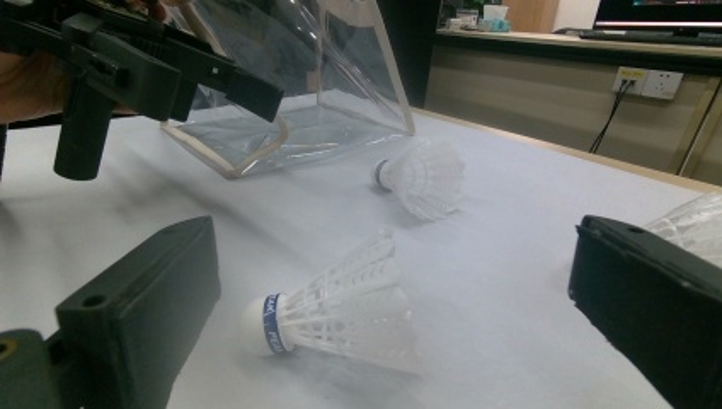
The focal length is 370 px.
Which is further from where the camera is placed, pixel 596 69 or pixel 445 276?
pixel 596 69

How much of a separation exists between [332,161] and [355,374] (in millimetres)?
255

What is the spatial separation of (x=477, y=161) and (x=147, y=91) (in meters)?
0.333

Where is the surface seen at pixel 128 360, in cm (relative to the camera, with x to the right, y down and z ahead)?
(-3.3, 2.2, 5.2)

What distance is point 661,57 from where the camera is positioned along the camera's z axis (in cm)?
102.8

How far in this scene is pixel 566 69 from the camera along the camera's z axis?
1.209 meters

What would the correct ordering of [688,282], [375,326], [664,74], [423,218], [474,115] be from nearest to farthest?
[688,282] → [375,326] → [423,218] → [664,74] → [474,115]

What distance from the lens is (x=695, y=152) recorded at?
104.0 cm

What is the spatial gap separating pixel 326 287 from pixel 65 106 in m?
0.200

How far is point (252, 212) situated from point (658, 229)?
0.875 ft

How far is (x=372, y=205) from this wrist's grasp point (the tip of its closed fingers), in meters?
0.191

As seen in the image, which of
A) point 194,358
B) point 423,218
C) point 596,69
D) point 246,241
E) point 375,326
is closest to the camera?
point 375,326

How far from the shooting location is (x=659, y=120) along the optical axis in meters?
1.075

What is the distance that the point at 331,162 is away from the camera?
1.257 feet

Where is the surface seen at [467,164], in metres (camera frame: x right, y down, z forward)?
(0.113, -0.042, 0.392)

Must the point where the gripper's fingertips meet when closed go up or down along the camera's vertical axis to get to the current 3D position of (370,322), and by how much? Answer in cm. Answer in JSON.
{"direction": "down", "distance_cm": 4.0}

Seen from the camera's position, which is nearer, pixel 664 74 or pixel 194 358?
pixel 194 358

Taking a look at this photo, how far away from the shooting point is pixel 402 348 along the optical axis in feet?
0.467

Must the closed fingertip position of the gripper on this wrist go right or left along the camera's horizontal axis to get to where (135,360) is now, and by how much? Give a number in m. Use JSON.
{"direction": "left", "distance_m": 0.041}

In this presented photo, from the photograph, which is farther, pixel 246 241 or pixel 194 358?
pixel 246 241

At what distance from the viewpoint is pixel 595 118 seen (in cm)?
119.3

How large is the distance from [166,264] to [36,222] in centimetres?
28.6

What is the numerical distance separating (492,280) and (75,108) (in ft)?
0.884

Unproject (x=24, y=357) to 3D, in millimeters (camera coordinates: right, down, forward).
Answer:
(-41, 19, 45)

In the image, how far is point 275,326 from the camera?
15.6cm

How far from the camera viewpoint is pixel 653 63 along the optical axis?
1.047 metres

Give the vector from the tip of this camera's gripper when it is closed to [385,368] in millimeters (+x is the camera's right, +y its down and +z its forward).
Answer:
(3, 67, 53)
